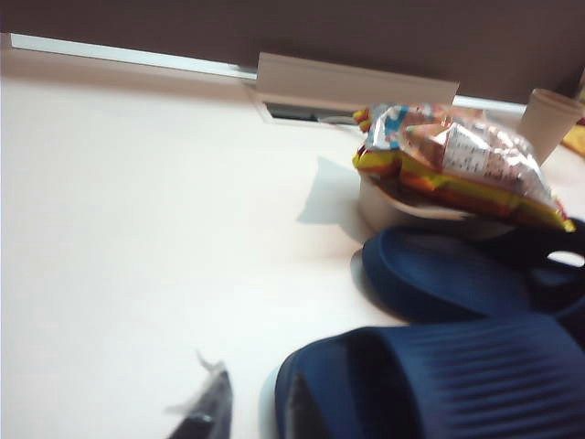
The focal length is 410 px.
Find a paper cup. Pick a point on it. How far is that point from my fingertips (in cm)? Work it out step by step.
Where the fingertips would meet: at (259, 387), depth: about 9.5 cm
Paper cup: at (551, 113), depth: about 57.7 cm
Ahead = object depth - fingertip depth = 57.7 - 9.5 = 48.2 cm
Right of the fingertips: about 35.7 cm
Down from the fingertips: about -18.6 cm
Straight-line distance = sqrt(ahead^2 + right^2 + down^2) = sqrt(48.2^2 + 35.7^2 + (-18.6)^2) = 62.8 cm
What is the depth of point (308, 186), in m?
0.424
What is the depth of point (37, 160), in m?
0.347
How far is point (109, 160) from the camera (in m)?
0.373
